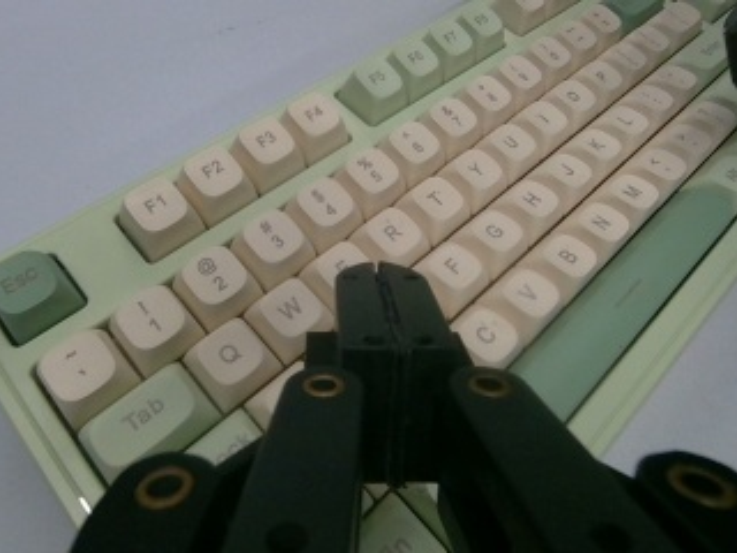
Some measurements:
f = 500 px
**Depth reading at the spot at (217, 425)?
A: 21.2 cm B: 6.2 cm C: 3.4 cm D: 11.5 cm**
D: 11.5 cm

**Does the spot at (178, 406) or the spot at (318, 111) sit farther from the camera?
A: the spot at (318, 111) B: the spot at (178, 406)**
A: the spot at (318, 111)

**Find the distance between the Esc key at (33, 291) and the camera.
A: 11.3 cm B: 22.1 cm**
A: 11.3 cm

